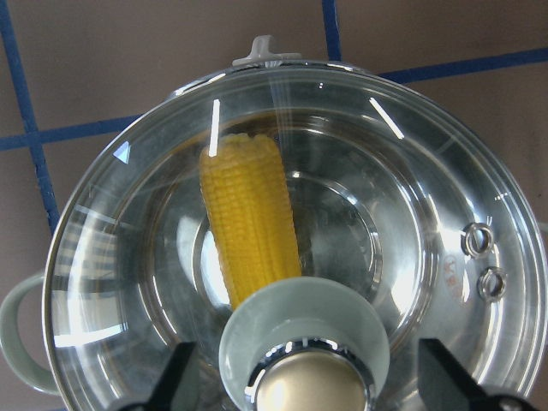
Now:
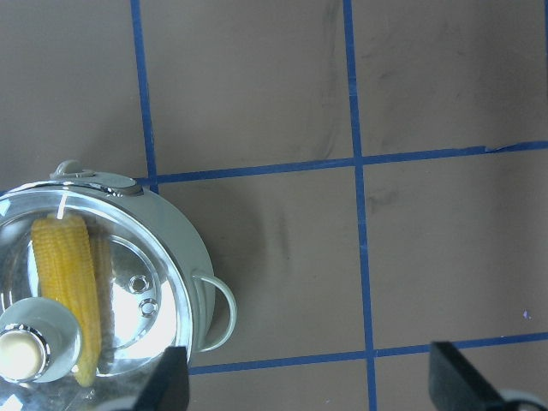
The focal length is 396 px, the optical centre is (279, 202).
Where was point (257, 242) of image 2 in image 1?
hidden
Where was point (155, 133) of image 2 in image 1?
[341, 11]
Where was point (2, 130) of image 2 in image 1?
[105, 25]
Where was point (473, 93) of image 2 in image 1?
out of view
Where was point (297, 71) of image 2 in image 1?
out of view
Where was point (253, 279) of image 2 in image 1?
hidden
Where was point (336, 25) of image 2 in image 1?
out of view
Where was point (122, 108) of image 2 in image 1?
out of view
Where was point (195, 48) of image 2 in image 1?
out of view
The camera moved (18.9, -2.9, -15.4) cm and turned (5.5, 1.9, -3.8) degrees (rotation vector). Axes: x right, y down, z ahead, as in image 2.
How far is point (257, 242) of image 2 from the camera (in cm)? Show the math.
Match in image 1: hidden, so can't triangulate
Depth by eye ≈ 47.7 cm
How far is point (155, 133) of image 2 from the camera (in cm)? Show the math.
Match in image 1: (341, 11)
Lens distortion: small
With the camera's turn undone = (341, 11) rotated by (-5.5, -1.9, 3.8) degrees = (336, 61)
Disparity in x = 336 − 155 = 181 px
Pixels from centre = 336 − 279 = 57 px
Depth = (focal length × move right − pixels from centre × move ahead) / disparity = (396 × 18.9 − 57 × (-15.4)) / 181 = (7484.4 − (-877.8)) / 181 = 8362.2 / 181 = 46.2 cm
